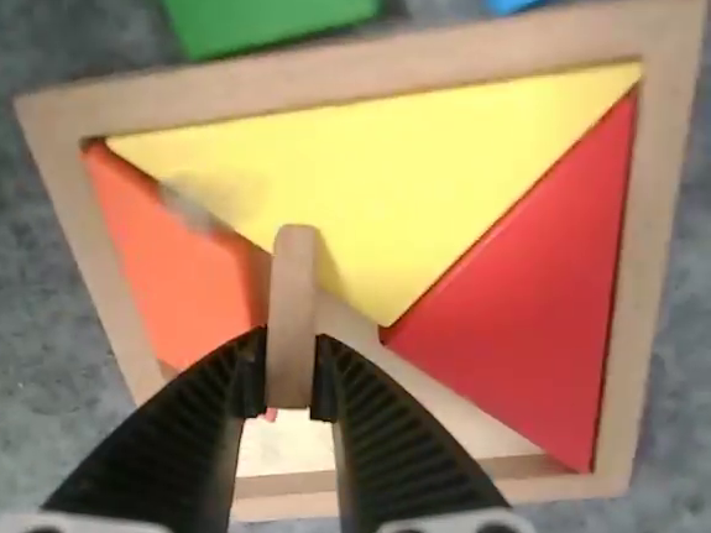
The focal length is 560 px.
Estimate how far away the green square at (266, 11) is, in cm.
9.8
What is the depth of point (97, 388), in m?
0.150
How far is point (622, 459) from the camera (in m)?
0.144
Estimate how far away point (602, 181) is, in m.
0.110
